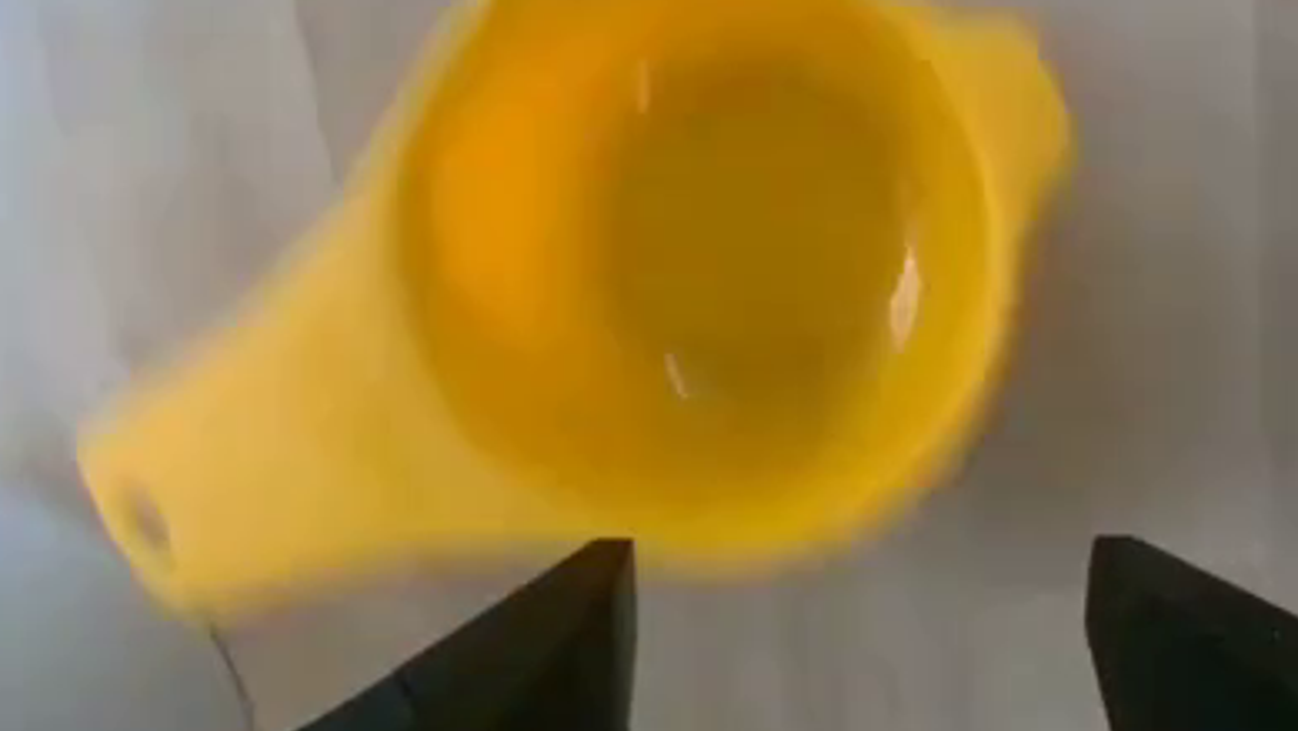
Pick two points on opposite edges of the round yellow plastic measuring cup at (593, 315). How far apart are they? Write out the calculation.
Physical span ≈ 6.8 cm
Edges: (374, 140), (861, 530)
Span in the image = √((861 − 374)² + (530 − 140)²) = 624 px
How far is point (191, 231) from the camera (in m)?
0.173
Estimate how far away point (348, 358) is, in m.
0.124
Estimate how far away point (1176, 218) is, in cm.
15.0
